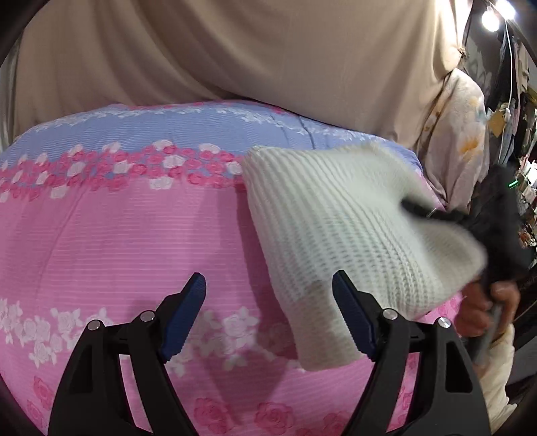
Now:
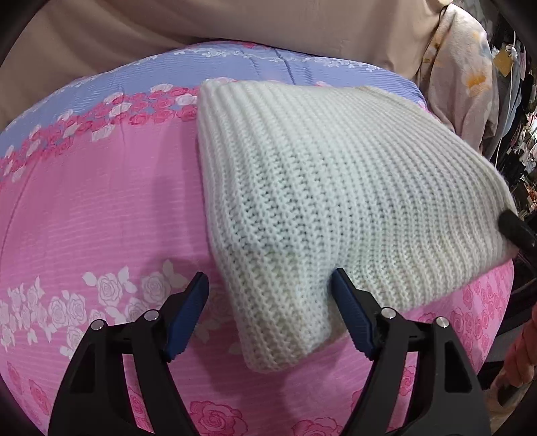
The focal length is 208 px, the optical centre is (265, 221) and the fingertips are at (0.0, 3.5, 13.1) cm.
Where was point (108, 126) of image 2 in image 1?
[166, 178]
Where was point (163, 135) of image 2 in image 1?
[221, 200]
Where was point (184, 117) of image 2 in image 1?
[237, 188]
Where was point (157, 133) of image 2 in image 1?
[216, 197]
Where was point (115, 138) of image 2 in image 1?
[176, 193]
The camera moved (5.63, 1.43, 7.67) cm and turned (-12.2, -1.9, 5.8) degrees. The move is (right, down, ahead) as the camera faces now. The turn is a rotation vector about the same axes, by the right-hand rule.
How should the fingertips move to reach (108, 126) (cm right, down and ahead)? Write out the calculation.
Match in image 1: (166, 178)
Lens distortion: too large to triangulate
Depth: about 19.2 cm
Right of the camera: about -20.4 cm
Down from the camera: about -12.3 cm
From the fingertips = (right, down, depth) - fingertips = (-20.4, -12.3, 19.2) - (0.0, 3.5, 13.1) = (-20.4, -15.8, 6.1) cm
Would closing now pinch that exact spot? no
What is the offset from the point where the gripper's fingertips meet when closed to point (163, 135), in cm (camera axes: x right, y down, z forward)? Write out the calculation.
Match in image 1: (221, 200)
Lens distortion: too large to triangulate
Depth: about 19.4 cm
Right of the camera: about -11.1 cm
Down from the camera: about -9.4 cm
From the fingertips = (right, down, depth) - fingertips = (-11.1, -9.4, 19.4) - (0.0, 3.5, 13.1) = (-11.1, -12.9, 6.3) cm
Would closing now pinch that exact spot? no
